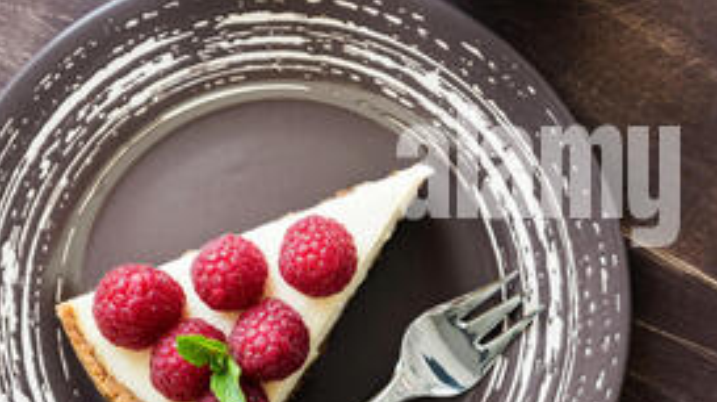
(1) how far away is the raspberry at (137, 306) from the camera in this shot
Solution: Approximately 47.5 cm
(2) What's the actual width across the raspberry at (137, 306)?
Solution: Approximately 2.3 cm
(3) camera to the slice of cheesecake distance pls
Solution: Approximately 49.4 cm
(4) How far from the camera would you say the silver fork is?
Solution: Approximately 49.7 cm
